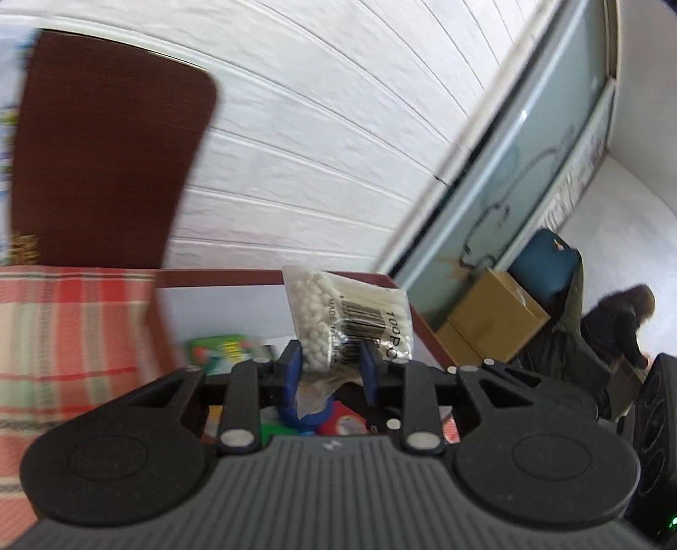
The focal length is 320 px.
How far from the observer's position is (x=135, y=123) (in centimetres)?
23.3

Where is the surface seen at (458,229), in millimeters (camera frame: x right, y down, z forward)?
(364, -123, 835)

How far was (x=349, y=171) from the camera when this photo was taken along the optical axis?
0.484 meters

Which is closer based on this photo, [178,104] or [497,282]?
[178,104]

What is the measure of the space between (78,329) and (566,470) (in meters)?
0.332

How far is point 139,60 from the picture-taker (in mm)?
195

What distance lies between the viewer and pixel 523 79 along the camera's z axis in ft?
1.836

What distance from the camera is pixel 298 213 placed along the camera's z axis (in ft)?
1.591

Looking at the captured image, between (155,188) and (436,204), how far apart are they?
0.570m

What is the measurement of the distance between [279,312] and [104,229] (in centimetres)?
21.6

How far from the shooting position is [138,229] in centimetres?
30.6

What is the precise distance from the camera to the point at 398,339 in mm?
156

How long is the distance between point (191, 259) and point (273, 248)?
139 millimetres

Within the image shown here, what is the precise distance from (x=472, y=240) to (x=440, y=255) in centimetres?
18.2

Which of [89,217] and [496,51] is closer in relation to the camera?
[89,217]

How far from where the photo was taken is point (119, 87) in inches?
7.86

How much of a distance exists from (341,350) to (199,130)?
27.0 cm

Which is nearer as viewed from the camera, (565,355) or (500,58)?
(500,58)

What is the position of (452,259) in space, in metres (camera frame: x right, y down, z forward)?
(0.398, -0.043, 0.966)

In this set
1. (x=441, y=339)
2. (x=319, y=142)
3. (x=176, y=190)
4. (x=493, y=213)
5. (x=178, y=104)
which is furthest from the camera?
(x=441, y=339)

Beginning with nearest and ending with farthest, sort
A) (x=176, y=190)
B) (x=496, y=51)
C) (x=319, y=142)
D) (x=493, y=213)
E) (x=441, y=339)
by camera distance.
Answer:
(x=176, y=190), (x=319, y=142), (x=496, y=51), (x=493, y=213), (x=441, y=339)

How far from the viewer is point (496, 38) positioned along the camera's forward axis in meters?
0.432

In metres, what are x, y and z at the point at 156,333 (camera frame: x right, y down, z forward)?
(-0.111, 0.038, 0.177)
